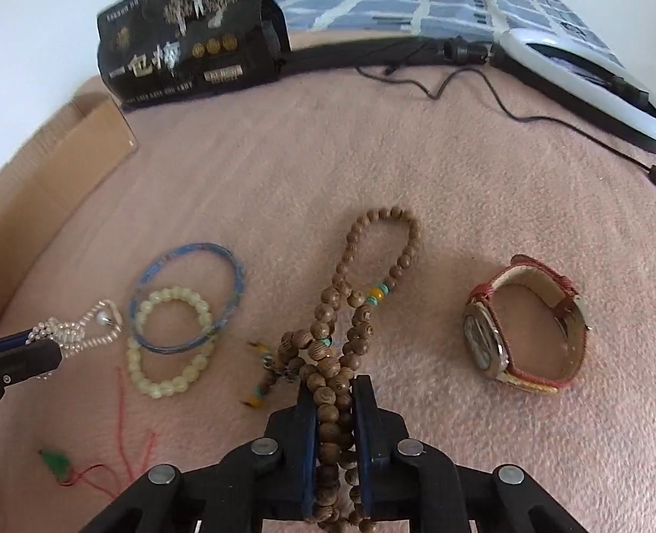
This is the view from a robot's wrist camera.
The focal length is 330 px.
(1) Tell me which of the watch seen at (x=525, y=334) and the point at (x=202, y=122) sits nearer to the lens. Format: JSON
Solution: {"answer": "watch seen at (x=525, y=334)"}
